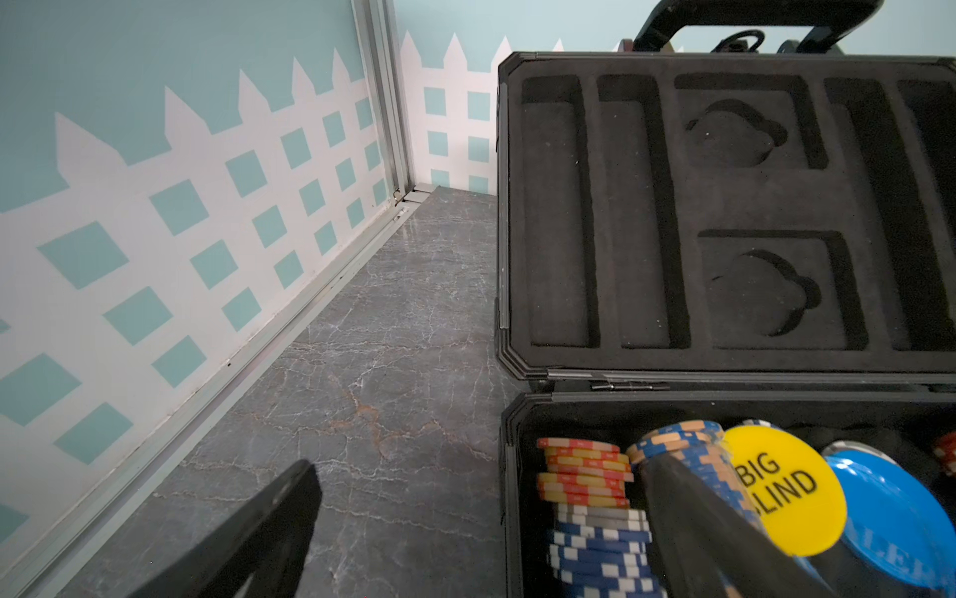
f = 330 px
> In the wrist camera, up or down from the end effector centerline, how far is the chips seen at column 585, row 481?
0.042m down
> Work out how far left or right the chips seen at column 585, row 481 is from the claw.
0.043m to the right
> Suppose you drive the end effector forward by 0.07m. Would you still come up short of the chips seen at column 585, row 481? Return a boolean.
False
